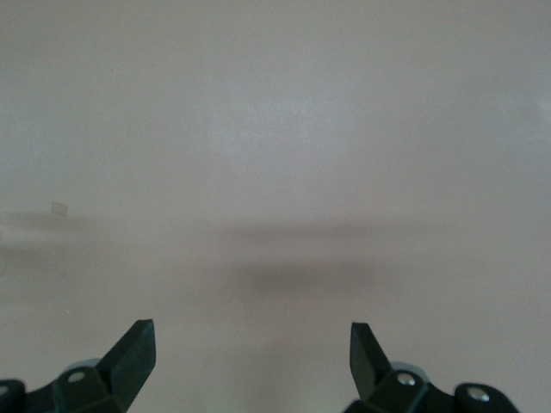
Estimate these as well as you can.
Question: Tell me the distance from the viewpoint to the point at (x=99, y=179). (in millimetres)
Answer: Somewhere near 582 mm.

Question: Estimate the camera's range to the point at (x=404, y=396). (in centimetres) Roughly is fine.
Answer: It's about 10 cm away.

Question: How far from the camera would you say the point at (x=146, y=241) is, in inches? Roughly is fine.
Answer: I'd estimate 23 in.

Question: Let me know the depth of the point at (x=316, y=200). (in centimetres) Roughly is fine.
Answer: Estimated at 57 cm.

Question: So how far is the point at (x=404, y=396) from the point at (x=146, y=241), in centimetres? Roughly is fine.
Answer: Approximately 57 cm.

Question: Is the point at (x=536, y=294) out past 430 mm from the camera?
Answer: yes

